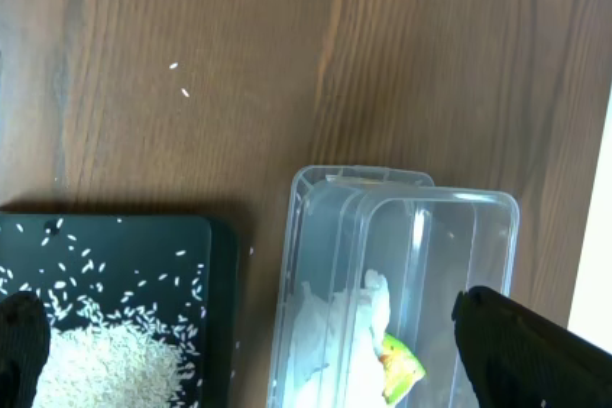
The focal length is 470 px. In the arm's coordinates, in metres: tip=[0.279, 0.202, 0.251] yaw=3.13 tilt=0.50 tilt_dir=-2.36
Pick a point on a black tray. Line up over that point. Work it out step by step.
Black tray: at (133, 242)
Spot straight below the gripper: (117, 156)
Error right in the picture: about 0.010 m
Error up in the picture: about -0.064 m
Picture right, in the arm's axes = (cos(yaw), sin(yaw)) = (cos(3.13), sin(3.13)) = (-1.000, 0.012)
Picture up, in the arm's axes = (-sin(yaw), cos(yaw)) = (-0.012, -1.000)
Move = error right * picture right + error up * picture up = 0.010 * (-1.000, 0.012) + (-0.064) * (-0.012, -1.000) = (-0.009, 0.064) m
Goal = tip + move = (0.279, 0.202) + (-0.009, 0.064) = (0.270, 0.266) m
Distance to move = sqrt((-0.009)^2 + 0.064^2) = 0.065 m
Lined up to begin with (within 0.02 m)? 0.065 >= 0.02, so no
